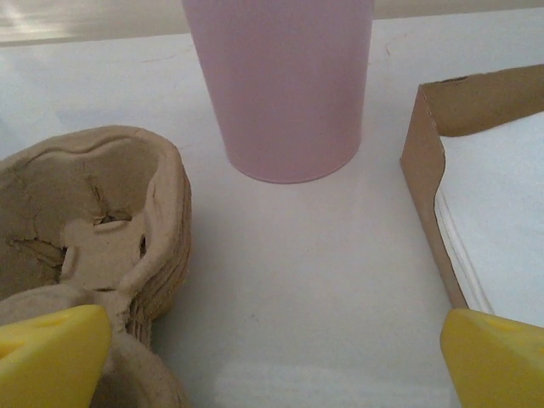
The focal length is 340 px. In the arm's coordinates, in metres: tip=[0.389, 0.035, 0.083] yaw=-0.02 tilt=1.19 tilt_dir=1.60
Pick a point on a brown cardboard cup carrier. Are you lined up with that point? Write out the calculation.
Brown cardboard cup carrier: pixel (95, 200)
Where the gripper would land, going straight down: (291, 385)
Offset right in the image ≈ -0.104 m
Offset up in the image ≈ 0.086 m
Image right, in the arm's axes = (cos(yaw), sin(yaw)) = (cos(-0.02), sin(-0.02)) = (1.000, -0.020)
Image up, in the arm's axes = (-sin(yaw), cos(yaw)) = (0.020, 1.000)
Move = offset right * image right + offset up * image up = -0.104 * (1.000, -0.020) + 0.086 * (0.020, 1.000) = (-0.102, 0.088) m
New position = tip + move = (0.389, 0.035) + (-0.102, 0.088) = (0.287, 0.123) m
Distance to move = sqrt((-0.102)^2 + 0.088^2) = 0.135 m
Lined up (within 0.02 m)? 0.135 >= 0.02, so no
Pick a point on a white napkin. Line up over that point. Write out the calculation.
White napkin: pixel (490, 195)
Where the gripper would land, going straight down: (291, 385)
Offset right in the image ≈ 0.104 m
Offset up in the image ≈ 0.078 m
Image right, in the arm's axes = (cos(yaw), sin(yaw)) = (cos(-0.02), sin(-0.02)) = (1.000, -0.020)
Image up, in the arm's axes = (-sin(yaw), cos(yaw)) = (0.020, 1.000)
Move = offset right * image right + offset up * image up = 0.104 * (1.000, -0.020) + 0.078 * (0.020, 1.000) = (0.106, 0.076) m
New position = tip + move = (0.389, 0.035) + (0.106, 0.076) = (0.495, 0.111) m
Distance to move = sqrt(0.106^2 + 0.076^2) = 0.130 m
Lined up before moving (within 0.02 m)? 0.130 >= 0.02, so no
